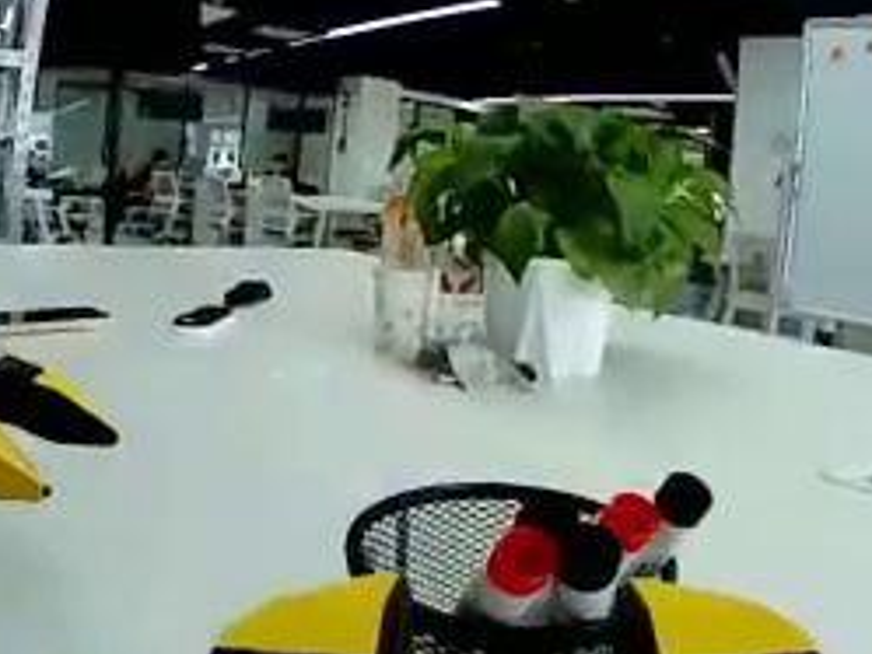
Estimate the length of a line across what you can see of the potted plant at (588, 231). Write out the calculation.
True size ≈ 25.0 cm
Endpoints: (507, 105), (636, 304)
Size in pixels = √((636 - 507)² + (304 - 105)²) = 237 px
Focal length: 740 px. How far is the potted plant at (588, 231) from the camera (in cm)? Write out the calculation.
Depth = focal length · true size / size in pixels = 740 · 25.0 / 237 = 78.1 cm
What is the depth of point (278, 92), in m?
5.950
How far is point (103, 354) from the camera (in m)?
0.674
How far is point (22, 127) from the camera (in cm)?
180.1
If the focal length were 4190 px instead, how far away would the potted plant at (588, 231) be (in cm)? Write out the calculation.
Depth = focal length · true size / size in pixels = 4190 · 25.0 / 237 = 442.0 cm
